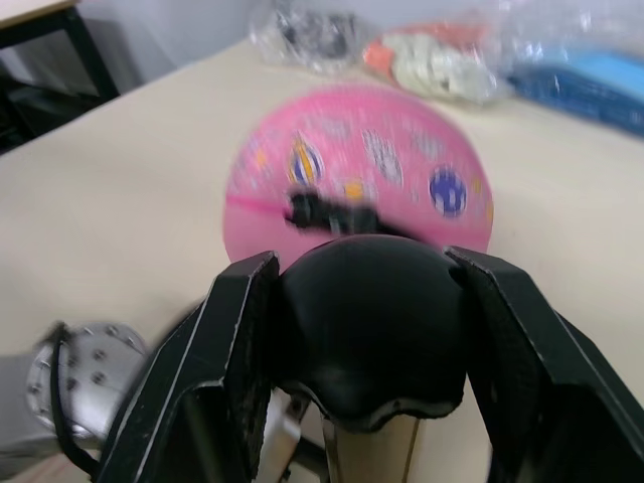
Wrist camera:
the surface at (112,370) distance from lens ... 21 cm
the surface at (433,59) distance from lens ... 52 cm
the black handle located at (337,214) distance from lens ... 18 cm
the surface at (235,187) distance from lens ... 24 cm
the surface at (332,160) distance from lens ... 21 cm
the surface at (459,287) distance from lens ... 8 cm
